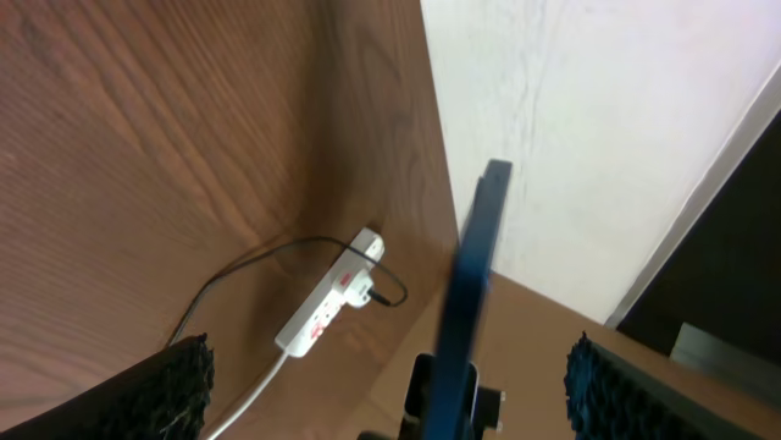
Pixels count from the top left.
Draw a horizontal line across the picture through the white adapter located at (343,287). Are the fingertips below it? Yes.
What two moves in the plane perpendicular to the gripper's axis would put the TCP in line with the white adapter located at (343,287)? 0.068 m to the left and 0.243 m down.
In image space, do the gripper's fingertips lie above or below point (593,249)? Below.
